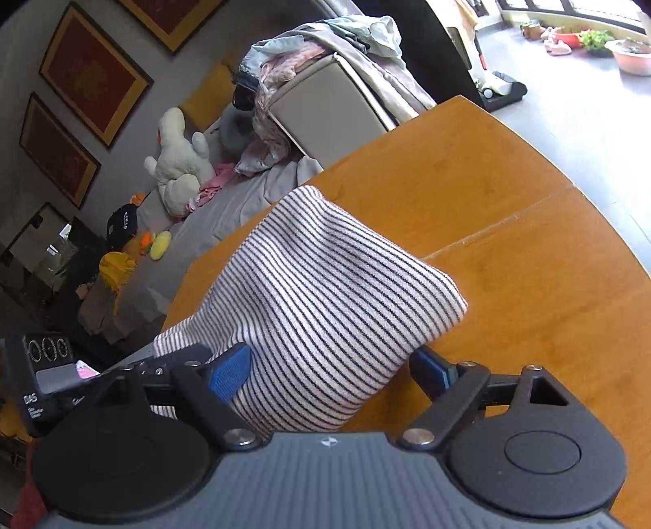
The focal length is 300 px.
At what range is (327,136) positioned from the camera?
0.756m

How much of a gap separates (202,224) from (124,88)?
50.64 inches

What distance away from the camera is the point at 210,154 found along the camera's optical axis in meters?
1.364

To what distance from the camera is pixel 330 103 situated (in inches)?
27.03

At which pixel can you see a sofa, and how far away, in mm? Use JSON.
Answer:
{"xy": [326, 106], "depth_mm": 691}

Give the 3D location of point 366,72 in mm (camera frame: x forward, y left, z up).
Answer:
(685, -102, 552)

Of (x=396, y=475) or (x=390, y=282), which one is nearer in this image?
(x=396, y=475)

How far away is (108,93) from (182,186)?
1.016 m

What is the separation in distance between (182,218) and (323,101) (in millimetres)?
1358

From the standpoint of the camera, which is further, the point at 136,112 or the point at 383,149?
the point at 136,112

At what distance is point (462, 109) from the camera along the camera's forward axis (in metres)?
0.309

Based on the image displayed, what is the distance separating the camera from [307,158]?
0.803 m

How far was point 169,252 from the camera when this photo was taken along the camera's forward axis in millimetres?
1320

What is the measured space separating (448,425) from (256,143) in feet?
3.885

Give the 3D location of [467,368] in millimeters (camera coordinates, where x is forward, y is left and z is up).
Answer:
(89, -45, -30)

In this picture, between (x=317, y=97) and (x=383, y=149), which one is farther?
(x=317, y=97)

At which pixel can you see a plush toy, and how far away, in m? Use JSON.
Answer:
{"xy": [179, 158], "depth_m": 1.364}

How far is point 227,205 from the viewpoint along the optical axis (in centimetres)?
107.4

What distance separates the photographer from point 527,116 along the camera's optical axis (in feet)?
3.422
